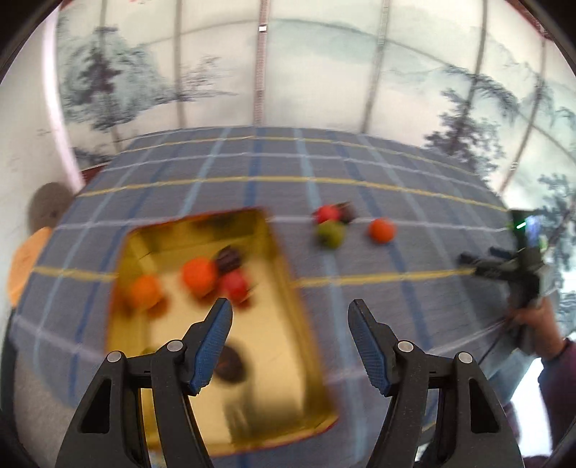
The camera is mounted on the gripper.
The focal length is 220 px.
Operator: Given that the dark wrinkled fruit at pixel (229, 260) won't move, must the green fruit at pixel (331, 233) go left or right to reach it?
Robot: left
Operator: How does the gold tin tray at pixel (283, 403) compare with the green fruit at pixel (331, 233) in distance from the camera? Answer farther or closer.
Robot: closer
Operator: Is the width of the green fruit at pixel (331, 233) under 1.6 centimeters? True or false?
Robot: False
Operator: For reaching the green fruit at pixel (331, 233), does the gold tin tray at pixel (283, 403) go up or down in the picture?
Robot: up
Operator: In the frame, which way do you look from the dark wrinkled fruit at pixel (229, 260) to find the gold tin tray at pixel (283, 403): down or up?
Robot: down
